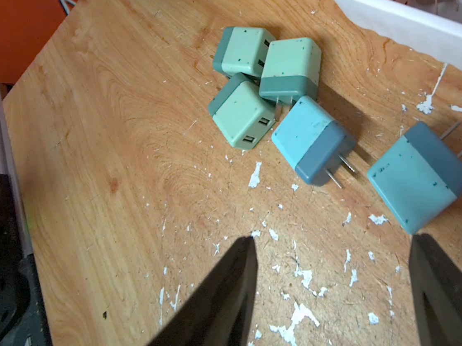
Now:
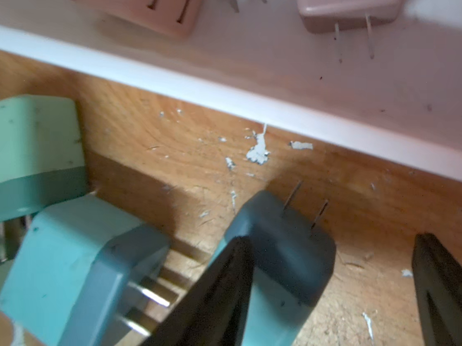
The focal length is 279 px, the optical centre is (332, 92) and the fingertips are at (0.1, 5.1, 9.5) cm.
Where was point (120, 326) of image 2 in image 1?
[325, 173]
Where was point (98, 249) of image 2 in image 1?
[330, 121]
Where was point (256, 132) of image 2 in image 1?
[426, 93]
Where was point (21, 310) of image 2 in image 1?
[283, 141]
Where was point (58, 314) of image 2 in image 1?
[301, 148]
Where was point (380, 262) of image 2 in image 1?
out of view
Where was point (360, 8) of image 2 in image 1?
out of view
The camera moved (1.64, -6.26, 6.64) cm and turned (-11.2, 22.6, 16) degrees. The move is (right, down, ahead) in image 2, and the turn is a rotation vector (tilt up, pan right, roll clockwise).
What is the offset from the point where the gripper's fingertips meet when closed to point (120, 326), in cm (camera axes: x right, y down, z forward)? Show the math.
In image 1: (325, 173)
Lens distortion: small
Corrected for the turn = (325, 173) rotated by (11.2, -22.6, -16) degrees = (228, 135)
Shift in y = 135 − 326 = -191 px
Pixels from centre = 135 − 92 = 43 px
Depth = (focal length × move down − pixels from centre × move ahead) ÷ shift = (279 × (-6.26) − 43 × 6.64) ÷ (-191) = (-1746.54 − 285.52) ÷ (-191) = -2032.06 ÷ (-191) = 10.6 cm
Right of the camera ≈ -8.0 cm
Down from the camera ≈ 8.3 cm
Offset = (right, down, depth) − fingertips = (-8.0, 8.3, 10.6) − (0.1, 5.1, 9.5) = (-8.1, 3.2, 1.1) cm
If I closed now, would that point be between the fingertips? no
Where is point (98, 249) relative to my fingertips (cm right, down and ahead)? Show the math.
In image 1: (330, 121)
Lens distortion: small
Corrected for the turn = (330, 121) rotated by (11.2, -22.6, -16) degrees = (216, 82)
Shift in y = 82 − 249 = -167 px
Pixels from centre = 82 − 92 = -10 px
Depth = (focal length × move down − pixels from centre × move ahead) ÷ shift = (279 × (-6.26) − (-10) × 6.64) ÷ (-167) = (-1746.54 − (-66.4)) ÷ (-167) = -1680.14 ÷ (-167) = 10.1 cm
Right of the camera ≈ -8.5 cm
Down from the camera ≈ 5.4 cm
Offset = (right, down, depth) − fingertips = (-8.5, 5.4, 10.1) − (0.1, 5.1, 9.5) = (-8.6, 0.3, 0.6) cm
If I closed now, would that point be between the fingertips? no
